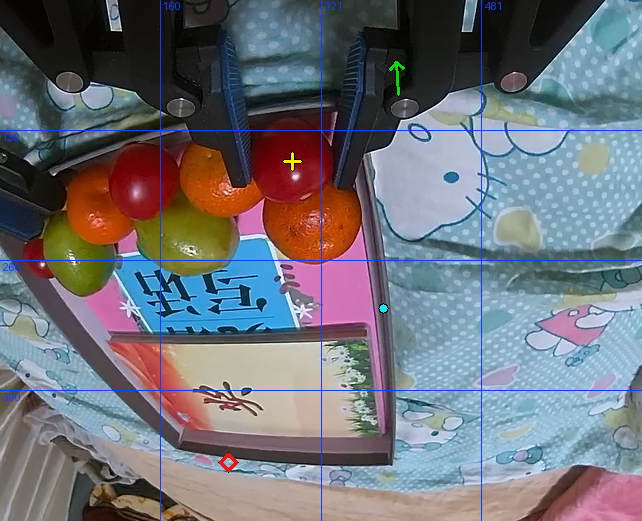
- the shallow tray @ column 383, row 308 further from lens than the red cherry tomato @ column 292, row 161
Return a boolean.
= True
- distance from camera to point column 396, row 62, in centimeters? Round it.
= 7
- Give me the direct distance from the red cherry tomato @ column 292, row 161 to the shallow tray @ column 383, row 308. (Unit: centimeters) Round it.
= 9
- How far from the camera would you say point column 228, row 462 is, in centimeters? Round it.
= 40
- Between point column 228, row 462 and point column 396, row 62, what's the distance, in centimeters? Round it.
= 46
